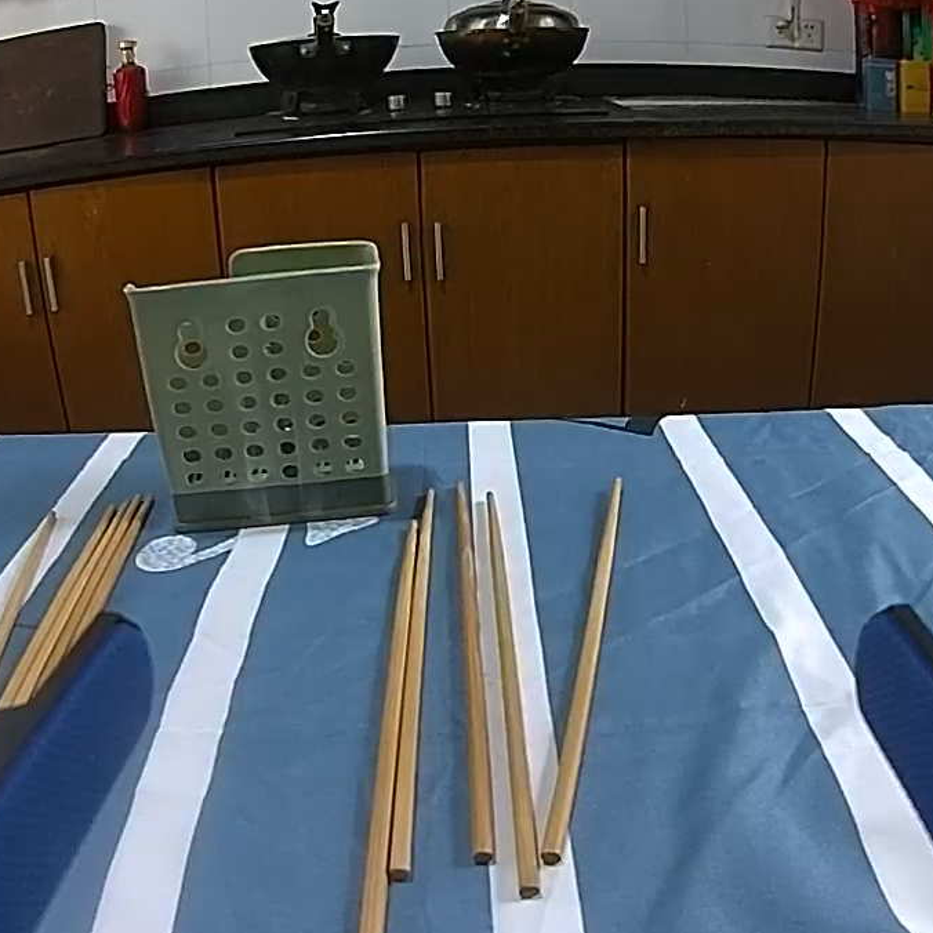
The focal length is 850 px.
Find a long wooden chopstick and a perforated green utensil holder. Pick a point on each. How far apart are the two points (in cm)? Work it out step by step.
Long wooden chopstick: at (599, 584), depth ~ 40.0 cm
Perforated green utensil holder: at (262, 360), depth ~ 43.0 cm
Gap across the image ~ 20.3 cm
Depth gap = 43.0 - 40.0 = 3.0 cm
Total distance = sqrt(gap across the image**2 + depth gap**2) = sqrt(20.3**2 + 3.0**2) = 20.5 cm
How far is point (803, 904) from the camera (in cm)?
22.4
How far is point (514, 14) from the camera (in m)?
1.62
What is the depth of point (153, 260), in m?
1.50
